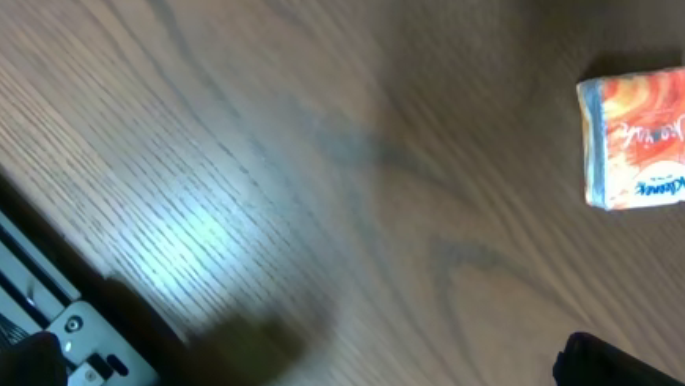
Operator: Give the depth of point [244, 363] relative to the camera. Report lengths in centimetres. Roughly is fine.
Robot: 32cm
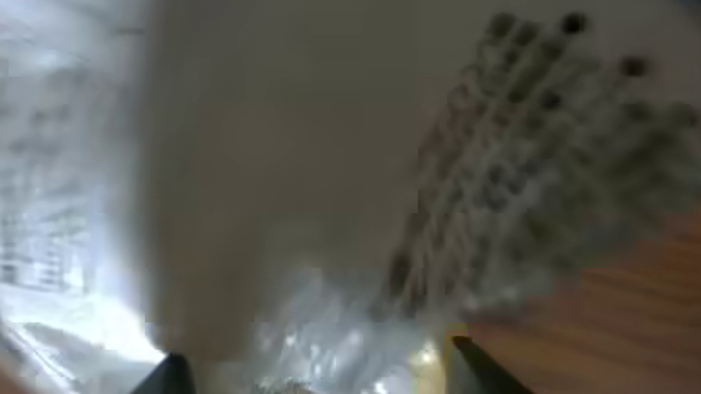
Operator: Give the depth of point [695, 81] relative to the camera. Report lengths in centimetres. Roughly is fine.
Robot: 10cm
